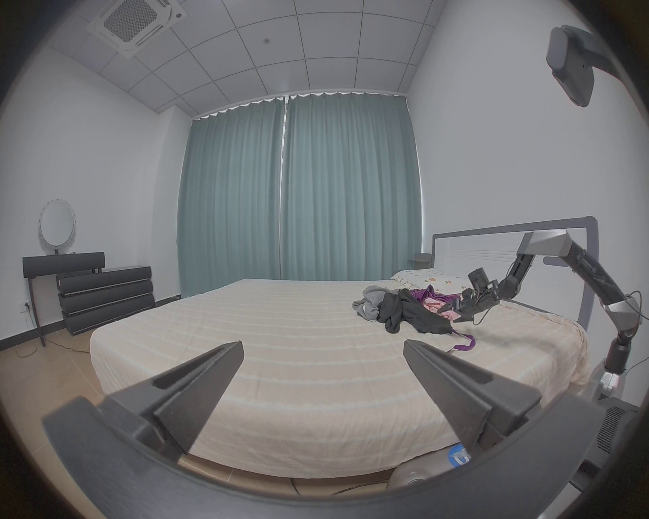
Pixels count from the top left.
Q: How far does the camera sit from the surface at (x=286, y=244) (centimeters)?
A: around 201.1 centimeters
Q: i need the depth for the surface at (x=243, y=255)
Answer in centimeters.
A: around 205.1 centimeters
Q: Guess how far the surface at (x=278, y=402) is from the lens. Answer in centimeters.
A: around 29.9 centimeters
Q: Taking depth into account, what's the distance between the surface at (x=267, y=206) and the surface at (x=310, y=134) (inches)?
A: around 41.5 inches
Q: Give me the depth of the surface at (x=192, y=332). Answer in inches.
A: around 21.3 inches
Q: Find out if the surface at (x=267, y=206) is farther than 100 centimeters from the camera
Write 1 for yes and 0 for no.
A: 1
